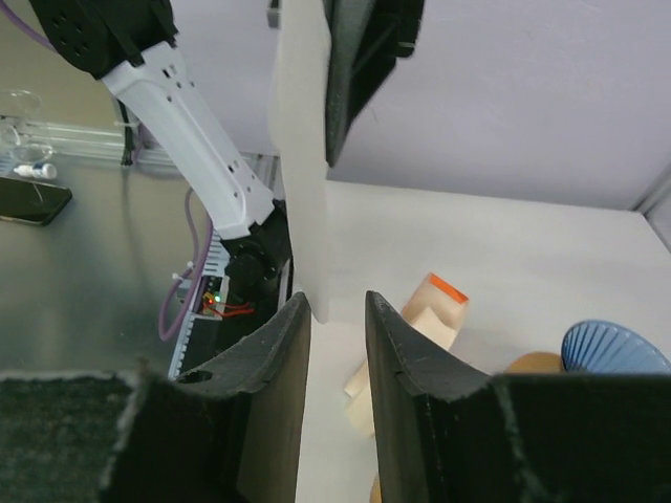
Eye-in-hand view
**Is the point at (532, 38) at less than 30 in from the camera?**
Yep.

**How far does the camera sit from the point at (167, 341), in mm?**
~508 mm.

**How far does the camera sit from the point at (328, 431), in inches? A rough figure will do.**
~18 in.

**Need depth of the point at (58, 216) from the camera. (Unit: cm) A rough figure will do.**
~61 cm.

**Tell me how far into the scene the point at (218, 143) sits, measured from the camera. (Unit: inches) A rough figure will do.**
~16 in.

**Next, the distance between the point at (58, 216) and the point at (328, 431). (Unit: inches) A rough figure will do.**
~20 in.

